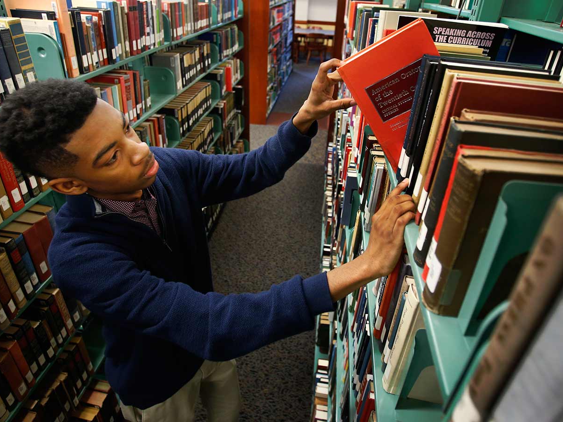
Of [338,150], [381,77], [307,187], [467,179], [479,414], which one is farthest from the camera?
[307,187]

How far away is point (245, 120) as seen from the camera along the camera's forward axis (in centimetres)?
469

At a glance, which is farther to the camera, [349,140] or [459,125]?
[349,140]

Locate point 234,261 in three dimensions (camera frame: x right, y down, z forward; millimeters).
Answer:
(-410, 438, 3137)

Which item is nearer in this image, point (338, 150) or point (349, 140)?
point (349, 140)

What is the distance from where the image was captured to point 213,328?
2.83 feet

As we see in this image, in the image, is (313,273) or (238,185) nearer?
(238,185)

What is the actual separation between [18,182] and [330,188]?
8.33 ft

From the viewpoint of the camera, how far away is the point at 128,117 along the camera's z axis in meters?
2.13

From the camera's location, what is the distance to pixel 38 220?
153 centimetres

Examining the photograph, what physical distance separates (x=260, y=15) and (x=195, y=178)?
4.68m

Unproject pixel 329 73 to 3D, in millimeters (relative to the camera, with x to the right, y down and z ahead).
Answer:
(154, -443, 1175)

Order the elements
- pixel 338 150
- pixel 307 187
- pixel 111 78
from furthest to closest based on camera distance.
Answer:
pixel 307 187 → pixel 338 150 → pixel 111 78

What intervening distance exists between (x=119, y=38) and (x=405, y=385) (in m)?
2.04

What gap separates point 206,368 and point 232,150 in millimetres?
3119

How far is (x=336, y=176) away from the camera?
286cm

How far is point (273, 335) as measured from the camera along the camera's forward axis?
0.86 meters

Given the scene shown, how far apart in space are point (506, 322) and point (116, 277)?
0.82 metres

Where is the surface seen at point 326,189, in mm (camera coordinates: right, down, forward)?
(442, -216, 3614)

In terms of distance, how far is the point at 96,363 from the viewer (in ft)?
6.53

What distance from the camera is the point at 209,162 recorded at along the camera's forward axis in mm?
1390

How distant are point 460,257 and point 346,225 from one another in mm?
1303

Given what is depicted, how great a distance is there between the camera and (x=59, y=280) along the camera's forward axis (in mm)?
940
